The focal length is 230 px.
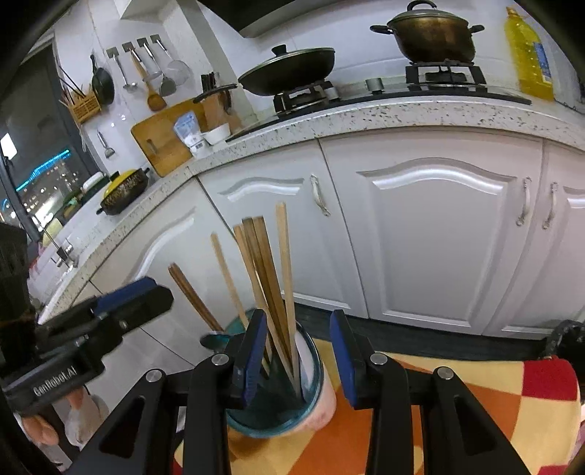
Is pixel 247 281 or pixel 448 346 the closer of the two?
pixel 448 346

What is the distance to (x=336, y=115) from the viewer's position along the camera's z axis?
1.033 feet

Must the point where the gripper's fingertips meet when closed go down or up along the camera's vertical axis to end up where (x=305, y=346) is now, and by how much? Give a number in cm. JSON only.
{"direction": "down", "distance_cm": 3.9}

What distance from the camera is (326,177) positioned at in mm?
450

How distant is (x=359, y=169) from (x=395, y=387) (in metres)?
0.414

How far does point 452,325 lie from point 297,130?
2.336ft

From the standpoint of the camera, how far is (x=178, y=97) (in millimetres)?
747

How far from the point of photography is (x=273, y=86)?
0.512 meters

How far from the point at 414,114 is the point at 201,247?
2.268 feet

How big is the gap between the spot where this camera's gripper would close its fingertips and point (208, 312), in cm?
11.9

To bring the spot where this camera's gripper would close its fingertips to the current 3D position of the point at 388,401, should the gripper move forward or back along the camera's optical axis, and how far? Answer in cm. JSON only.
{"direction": "back", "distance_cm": 7.2}

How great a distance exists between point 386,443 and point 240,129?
107.7cm

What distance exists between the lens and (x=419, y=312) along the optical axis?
0.634 m

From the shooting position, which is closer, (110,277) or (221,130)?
(110,277)

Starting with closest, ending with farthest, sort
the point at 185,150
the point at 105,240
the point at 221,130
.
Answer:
the point at 105,240
the point at 221,130
the point at 185,150

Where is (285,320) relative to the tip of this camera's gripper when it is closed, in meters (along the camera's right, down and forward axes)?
(-0.009, 0.019, 0.071)

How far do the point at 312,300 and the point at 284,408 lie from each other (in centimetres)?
70.5

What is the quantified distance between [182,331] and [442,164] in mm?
833

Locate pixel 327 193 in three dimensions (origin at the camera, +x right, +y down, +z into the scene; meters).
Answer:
(0.073, -0.146, 0.481)

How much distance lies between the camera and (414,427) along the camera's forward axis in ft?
0.599

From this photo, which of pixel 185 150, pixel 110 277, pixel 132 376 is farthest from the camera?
pixel 185 150

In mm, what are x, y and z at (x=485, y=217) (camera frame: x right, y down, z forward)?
(370, -82, 315)

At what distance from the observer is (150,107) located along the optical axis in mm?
654

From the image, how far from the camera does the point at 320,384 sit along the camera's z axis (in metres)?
0.166

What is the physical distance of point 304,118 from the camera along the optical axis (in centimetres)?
35.4

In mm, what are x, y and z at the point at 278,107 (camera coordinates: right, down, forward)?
(-55, -525, 650)

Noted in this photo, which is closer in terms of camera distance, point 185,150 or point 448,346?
point 448,346
